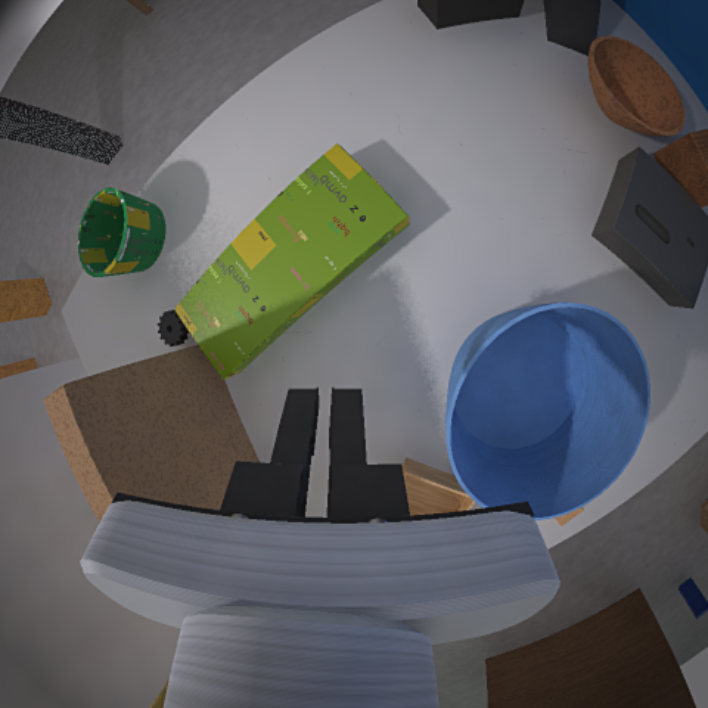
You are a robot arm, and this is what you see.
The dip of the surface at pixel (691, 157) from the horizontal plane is 90°.
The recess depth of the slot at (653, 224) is 0.006 m.
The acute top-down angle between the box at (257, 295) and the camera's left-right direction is 40°.
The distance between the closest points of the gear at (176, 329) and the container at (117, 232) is 0.055 m.
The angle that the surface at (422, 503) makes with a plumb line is 90°.
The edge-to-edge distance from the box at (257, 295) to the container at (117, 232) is 0.069 m.
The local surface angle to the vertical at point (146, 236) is 6°.
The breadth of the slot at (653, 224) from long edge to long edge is 0.012 m.
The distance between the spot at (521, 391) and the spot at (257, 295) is 0.220 m.
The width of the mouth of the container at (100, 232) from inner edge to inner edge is 0.078 m.
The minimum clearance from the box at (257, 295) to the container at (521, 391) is 0.089 m.
